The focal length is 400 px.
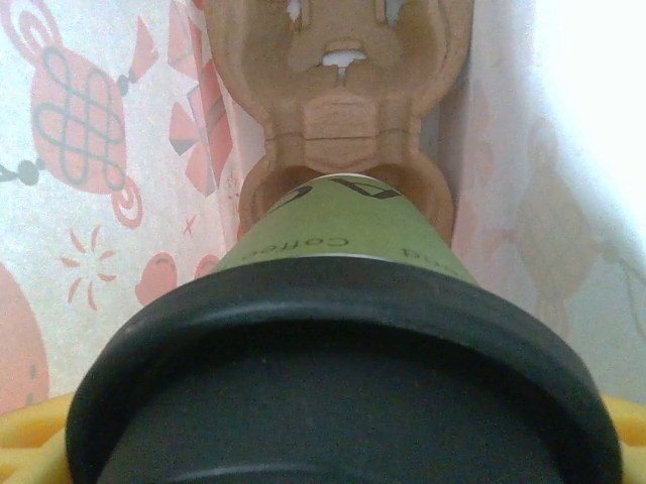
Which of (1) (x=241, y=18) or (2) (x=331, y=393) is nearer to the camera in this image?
(2) (x=331, y=393)

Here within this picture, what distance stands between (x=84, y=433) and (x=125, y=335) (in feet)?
0.07

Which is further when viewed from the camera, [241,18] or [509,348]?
[241,18]

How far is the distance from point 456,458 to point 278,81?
0.542 ft

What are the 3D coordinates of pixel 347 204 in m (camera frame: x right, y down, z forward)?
(0.005, -0.010, 0.091)

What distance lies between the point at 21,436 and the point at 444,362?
0.222 feet

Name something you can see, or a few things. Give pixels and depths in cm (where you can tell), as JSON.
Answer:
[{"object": "black lid", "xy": [343, 332], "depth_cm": 5.2}, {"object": "takeout coffee", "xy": [343, 230], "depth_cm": 7.3}, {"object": "brown moulded-pulp cup carrier", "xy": [343, 91]}]

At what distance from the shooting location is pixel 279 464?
41 millimetres

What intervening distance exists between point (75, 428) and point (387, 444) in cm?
5.1

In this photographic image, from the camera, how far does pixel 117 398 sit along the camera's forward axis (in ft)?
0.19

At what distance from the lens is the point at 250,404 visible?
0.153ft

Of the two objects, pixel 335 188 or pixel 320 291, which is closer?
pixel 320 291

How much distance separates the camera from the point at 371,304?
0.05 metres

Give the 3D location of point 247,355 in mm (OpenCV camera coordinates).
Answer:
(-10, 14, 52)

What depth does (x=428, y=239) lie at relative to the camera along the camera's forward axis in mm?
83

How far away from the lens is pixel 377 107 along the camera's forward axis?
16.0 centimetres

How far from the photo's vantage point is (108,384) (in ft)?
0.18

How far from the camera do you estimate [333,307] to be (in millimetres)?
48
